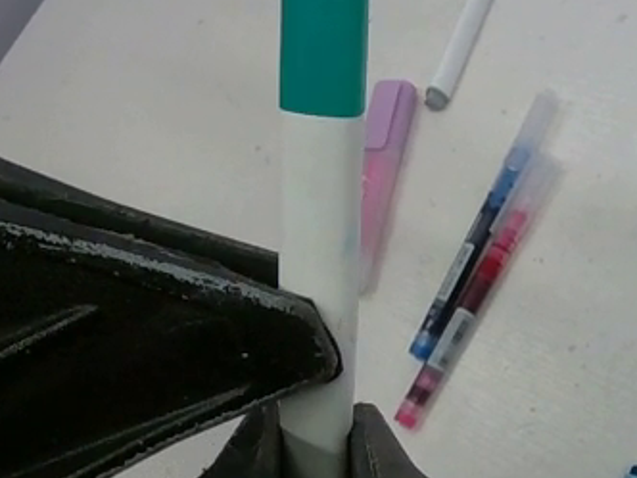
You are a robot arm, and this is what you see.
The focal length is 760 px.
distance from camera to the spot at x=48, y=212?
It's about 12.1 centimeters away.

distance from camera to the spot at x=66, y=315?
It's about 11.1 centimeters away.

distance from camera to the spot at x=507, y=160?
It's about 36.0 centimeters away.

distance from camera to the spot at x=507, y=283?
It's about 34.2 centimeters away.

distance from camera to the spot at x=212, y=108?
It's about 47.6 centimeters away.

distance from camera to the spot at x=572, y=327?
It's about 32.0 centimeters away.

